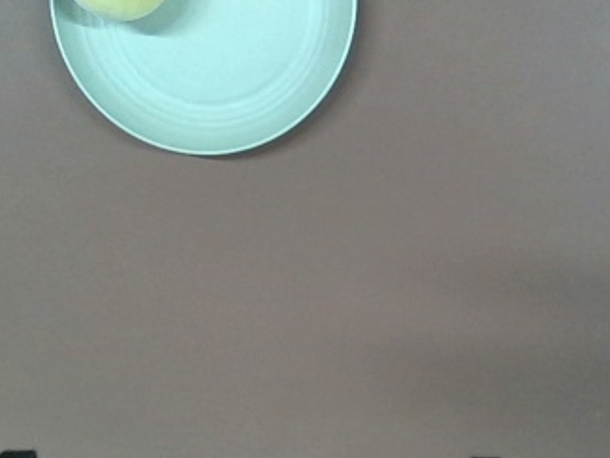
- Where along the depth axis is the surface at (211,302), counting from the camera? Give it in millimetres. Return JSON.
- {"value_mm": 602}
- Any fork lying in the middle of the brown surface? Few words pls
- no, no fork there
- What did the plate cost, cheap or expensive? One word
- Unknown
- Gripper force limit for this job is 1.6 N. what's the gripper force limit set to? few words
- 1.6 N
- What's the distance from my viewpoint to the surface at (238,0)? Give it in millimetres. Return JSON.
- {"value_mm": 545}
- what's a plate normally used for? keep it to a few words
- serving or holding food
